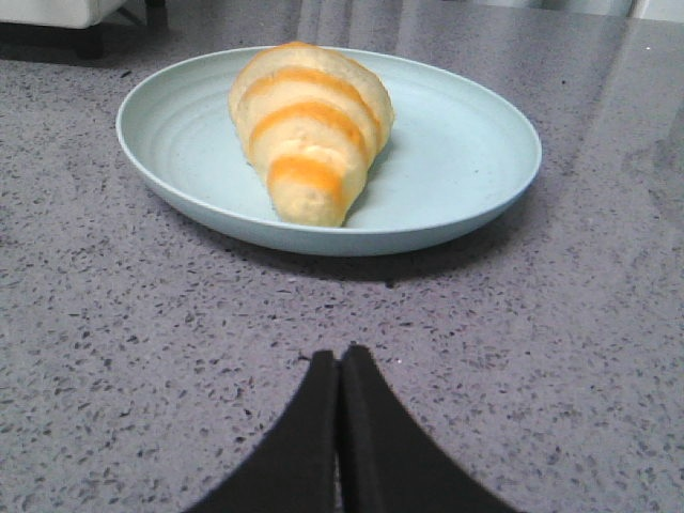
Find out if the pale blue plate at (469, 150) is farther than 13 cm from the camera
Return JSON.

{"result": true}

What's the depth of pixel (71, 339) in this frame in centimetres? Return JSON.

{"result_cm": 16.8}

What distance is pixel (603, 139) from the camera at in centimetres? Return JSON.

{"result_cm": 33.0}

What distance is pixel (291, 336) from the camera at in centimetres? Return JSON.

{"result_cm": 17.7}

For this image, is the camera closer to pixel (439, 273) or not, when compared with pixel (46, 394)? Return JSON.

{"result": false}

